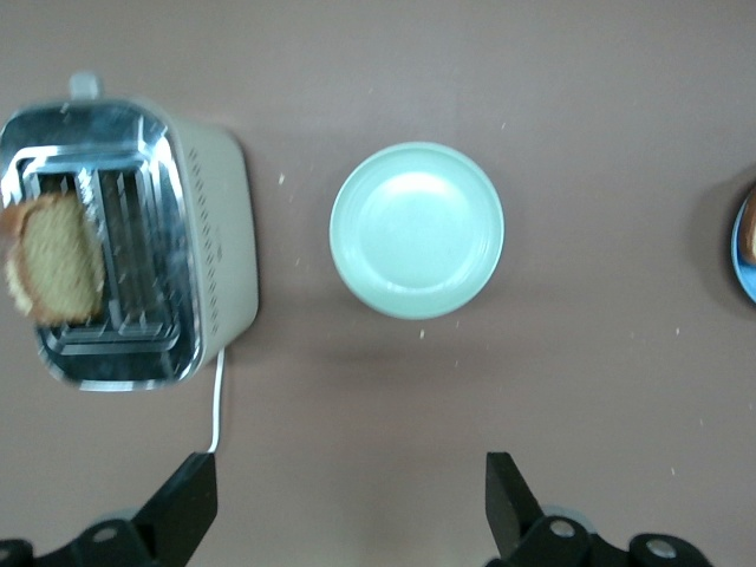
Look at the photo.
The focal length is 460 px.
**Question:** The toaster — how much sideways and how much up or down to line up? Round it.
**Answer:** Left: 17cm, up: 13cm

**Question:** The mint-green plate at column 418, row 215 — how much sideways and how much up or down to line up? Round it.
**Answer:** Right: 5cm, up: 11cm

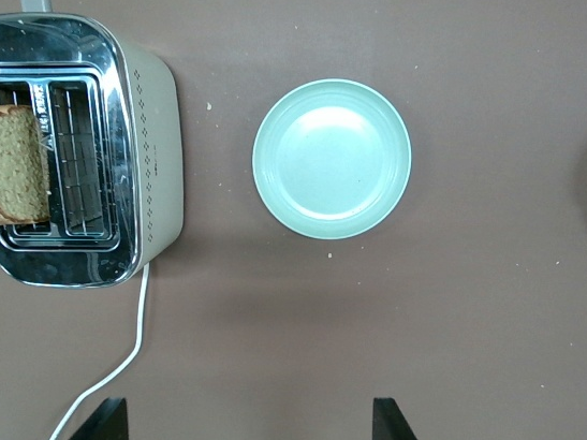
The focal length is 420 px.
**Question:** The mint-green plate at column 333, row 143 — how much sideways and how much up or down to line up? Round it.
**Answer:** Right: 8cm, up: 16cm

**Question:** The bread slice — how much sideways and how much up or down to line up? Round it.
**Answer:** Left: 23cm, up: 12cm

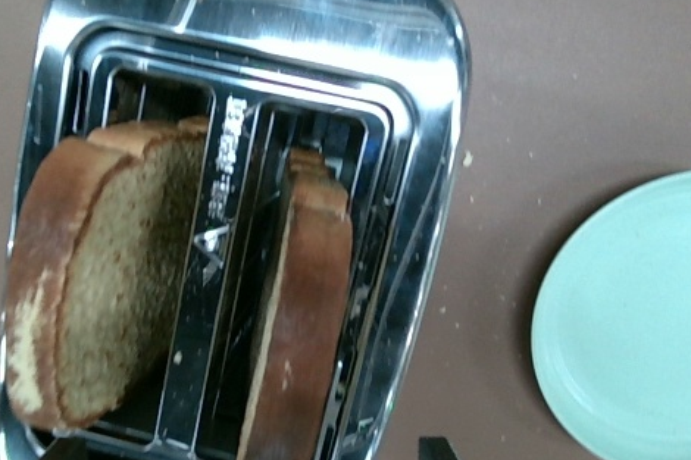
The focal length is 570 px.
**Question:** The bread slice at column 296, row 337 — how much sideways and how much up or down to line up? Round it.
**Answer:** Right: 1cm, up: 3cm

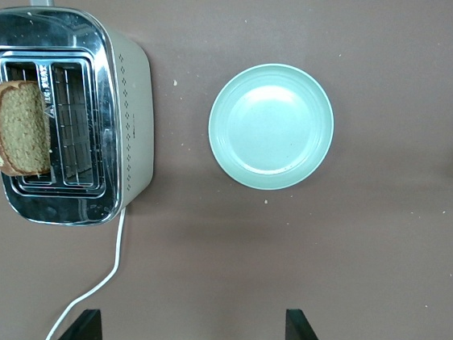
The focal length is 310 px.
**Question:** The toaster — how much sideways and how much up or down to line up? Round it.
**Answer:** Left: 12cm, up: 18cm

